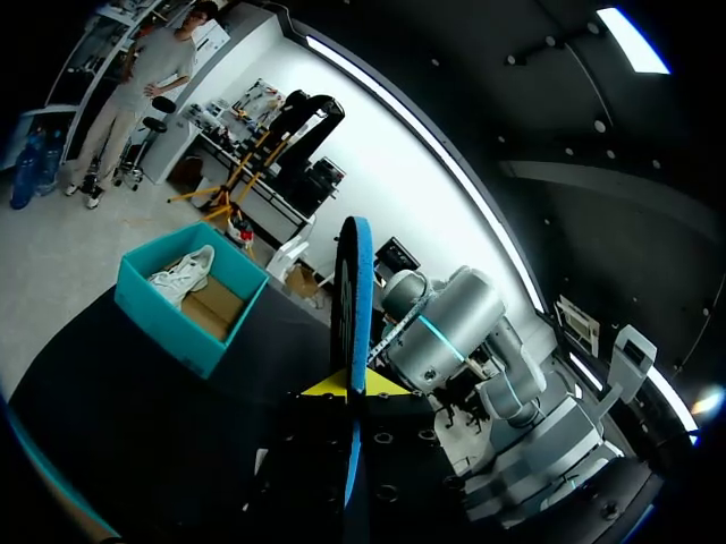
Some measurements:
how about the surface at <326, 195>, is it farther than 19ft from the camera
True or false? False.
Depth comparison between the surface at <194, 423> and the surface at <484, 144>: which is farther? The surface at <484, 144> is the more distant one.
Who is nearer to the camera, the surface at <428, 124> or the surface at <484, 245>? Pretty sure it's the surface at <428, 124>.
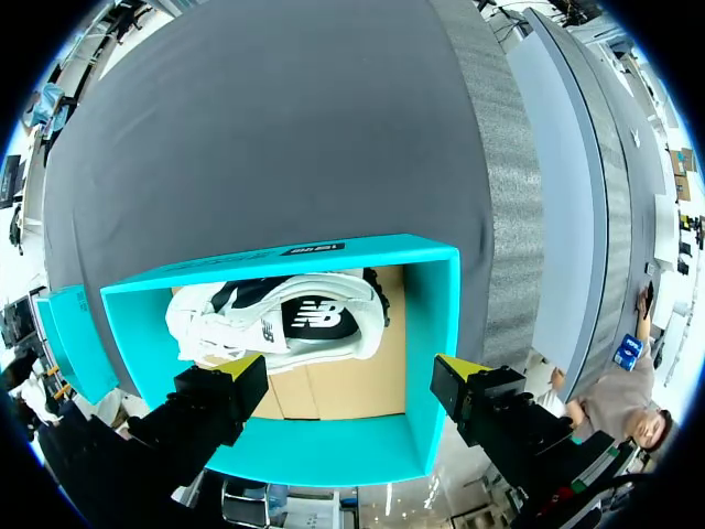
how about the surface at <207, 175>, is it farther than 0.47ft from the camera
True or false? True.
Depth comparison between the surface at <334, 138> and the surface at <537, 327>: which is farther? The surface at <537, 327> is the more distant one.
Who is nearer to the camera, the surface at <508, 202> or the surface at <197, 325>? Pretty sure it's the surface at <197, 325>.
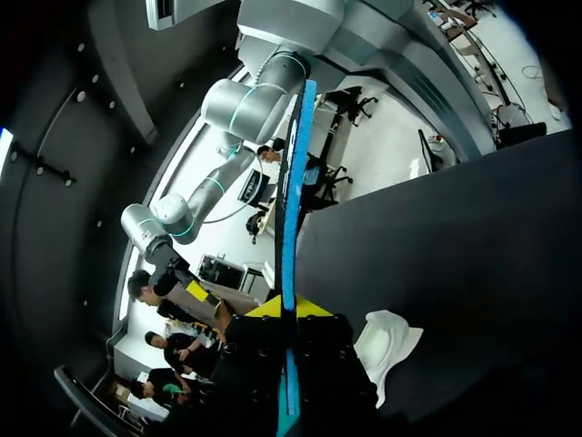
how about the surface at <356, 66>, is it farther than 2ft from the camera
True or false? False.
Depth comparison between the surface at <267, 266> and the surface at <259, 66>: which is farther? The surface at <267, 266> is the more distant one.
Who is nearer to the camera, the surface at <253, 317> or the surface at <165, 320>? Pretty sure it's the surface at <253, 317>.
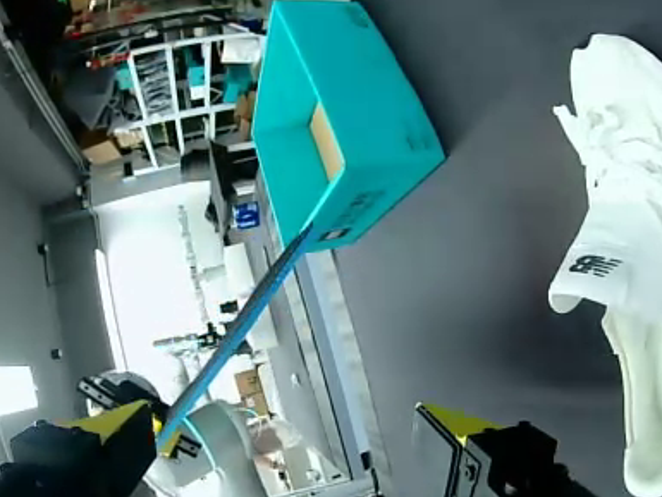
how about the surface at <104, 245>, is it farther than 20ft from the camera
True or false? False.
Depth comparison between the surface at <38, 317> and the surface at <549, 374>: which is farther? The surface at <38, 317> is the more distant one.
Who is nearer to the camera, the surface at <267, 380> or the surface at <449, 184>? Pretty sure it's the surface at <449, 184>.
